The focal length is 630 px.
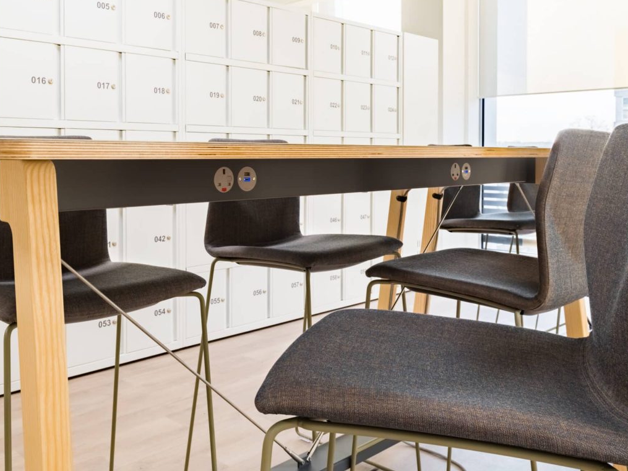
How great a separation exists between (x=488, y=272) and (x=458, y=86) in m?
4.08

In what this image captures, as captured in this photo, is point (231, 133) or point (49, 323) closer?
point (49, 323)

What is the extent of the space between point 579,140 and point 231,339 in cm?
209

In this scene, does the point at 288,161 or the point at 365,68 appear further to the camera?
the point at 365,68

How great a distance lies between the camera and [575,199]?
123cm

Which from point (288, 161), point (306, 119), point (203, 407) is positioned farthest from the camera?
point (306, 119)

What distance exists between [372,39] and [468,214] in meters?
1.45

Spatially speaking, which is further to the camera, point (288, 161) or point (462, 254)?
point (462, 254)

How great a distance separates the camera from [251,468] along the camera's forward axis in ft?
5.71

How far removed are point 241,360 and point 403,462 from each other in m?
1.01

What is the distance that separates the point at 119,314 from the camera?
3.39 feet

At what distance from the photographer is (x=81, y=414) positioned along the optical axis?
2084 mm

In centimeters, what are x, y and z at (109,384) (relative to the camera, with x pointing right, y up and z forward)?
(-78, -57, 238)

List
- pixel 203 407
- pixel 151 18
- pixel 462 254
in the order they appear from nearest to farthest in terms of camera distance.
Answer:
1. pixel 462 254
2. pixel 203 407
3. pixel 151 18

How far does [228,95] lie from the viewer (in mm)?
2968

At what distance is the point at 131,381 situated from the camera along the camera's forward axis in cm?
240

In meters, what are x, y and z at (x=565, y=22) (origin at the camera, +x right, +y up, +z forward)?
(1.87, 1.59, 4.79)

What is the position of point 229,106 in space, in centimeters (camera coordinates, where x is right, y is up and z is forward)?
(-40, 61, 298)

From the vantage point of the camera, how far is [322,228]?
135 inches

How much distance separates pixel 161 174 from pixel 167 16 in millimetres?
2080

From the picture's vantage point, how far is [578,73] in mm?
4715

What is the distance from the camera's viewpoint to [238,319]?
3.06 metres

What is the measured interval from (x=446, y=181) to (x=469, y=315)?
7.36 feet
